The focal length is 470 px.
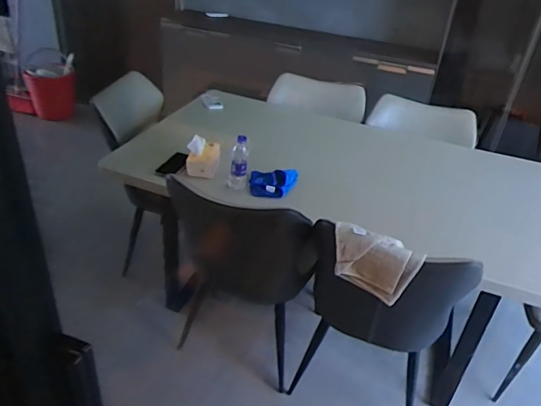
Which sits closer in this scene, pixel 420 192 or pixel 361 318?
pixel 361 318

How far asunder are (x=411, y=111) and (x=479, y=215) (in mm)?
571

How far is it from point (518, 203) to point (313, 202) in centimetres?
90.1

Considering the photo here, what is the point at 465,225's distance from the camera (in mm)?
2161

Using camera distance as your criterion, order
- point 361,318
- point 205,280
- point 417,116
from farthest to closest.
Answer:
1. point 417,116
2. point 205,280
3. point 361,318

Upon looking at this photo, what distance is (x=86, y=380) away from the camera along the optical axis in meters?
0.584

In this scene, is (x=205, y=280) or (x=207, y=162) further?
(x=205, y=280)

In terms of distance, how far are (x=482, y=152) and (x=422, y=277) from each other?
964 mm

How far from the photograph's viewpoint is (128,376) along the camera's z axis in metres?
1.850

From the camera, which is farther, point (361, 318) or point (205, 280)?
point (205, 280)

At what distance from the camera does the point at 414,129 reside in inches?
82.55

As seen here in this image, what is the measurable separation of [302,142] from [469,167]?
29.33 inches

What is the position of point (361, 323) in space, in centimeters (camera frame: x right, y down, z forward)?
(28.6, 38.0, 147.6)

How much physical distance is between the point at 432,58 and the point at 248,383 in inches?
74.17

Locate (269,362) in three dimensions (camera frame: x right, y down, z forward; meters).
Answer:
(-0.003, 0.618, 1.808)

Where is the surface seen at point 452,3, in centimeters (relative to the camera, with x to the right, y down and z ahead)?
(93.0, -101.8, 238.2)

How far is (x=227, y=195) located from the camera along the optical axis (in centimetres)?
153.8

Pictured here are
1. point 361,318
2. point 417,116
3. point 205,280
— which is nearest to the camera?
point 361,318

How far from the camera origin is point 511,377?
1731 millimetres

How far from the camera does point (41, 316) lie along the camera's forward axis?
0.567 metres

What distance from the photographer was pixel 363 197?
2221 mm

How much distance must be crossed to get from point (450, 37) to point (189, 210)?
1679 mm

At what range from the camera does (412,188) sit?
216.6cm
